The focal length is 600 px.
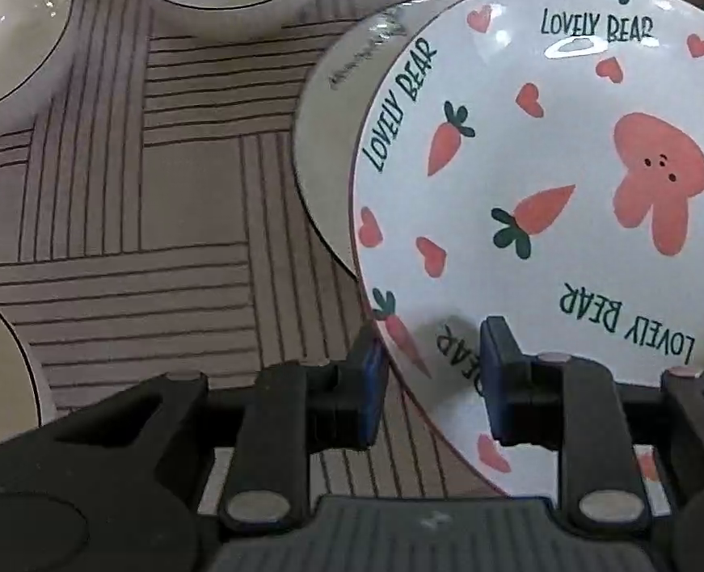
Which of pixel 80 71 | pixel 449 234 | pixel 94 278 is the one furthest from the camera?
pixel 80 71

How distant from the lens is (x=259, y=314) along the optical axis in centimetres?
29.1

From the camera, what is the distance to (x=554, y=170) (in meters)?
0.188

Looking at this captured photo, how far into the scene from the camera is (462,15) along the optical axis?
179mm

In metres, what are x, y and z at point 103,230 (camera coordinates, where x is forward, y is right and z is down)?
(0.300, -0.130, -0.025)

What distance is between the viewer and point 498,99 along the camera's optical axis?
18.7 cm

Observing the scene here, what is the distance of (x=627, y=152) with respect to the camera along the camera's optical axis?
192 millimetres

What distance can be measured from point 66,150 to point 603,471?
0.326 m

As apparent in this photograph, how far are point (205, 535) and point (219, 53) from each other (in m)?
0.326

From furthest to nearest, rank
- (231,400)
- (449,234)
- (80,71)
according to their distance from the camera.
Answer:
(80,71) → (449,234) → (231,400)

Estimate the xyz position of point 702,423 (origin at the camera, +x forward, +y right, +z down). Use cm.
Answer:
(7.4, 4.7, 2.1)

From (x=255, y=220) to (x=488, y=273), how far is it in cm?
16.1

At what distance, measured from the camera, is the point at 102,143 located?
31.7cm

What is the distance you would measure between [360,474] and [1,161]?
260 millimetres

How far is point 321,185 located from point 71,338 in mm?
146

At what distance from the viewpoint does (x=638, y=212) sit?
7.37 inches

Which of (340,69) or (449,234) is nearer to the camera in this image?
(449,234)

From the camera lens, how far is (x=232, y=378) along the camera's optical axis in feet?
0.921

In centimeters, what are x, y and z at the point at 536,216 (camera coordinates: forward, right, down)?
(18.3, 5.7, -2.1)

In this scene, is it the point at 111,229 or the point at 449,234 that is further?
the point at 111,229

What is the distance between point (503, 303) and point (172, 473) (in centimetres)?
11.9

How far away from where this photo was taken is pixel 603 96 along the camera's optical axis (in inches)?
7.67
